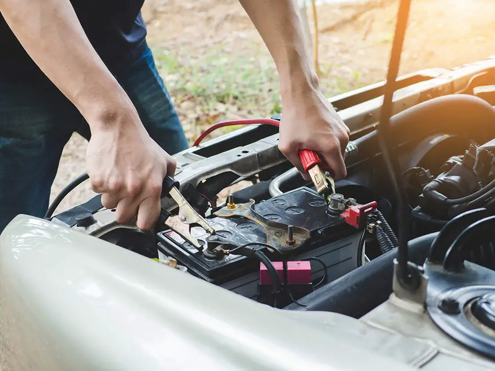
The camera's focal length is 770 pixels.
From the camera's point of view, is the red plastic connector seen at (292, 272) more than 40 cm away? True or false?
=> true
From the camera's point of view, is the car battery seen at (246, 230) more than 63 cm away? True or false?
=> true
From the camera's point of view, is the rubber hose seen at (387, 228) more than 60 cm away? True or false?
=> true
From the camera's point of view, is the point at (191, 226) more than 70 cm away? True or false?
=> true
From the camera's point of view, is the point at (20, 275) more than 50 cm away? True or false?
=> true
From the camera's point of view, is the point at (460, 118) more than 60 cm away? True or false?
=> true
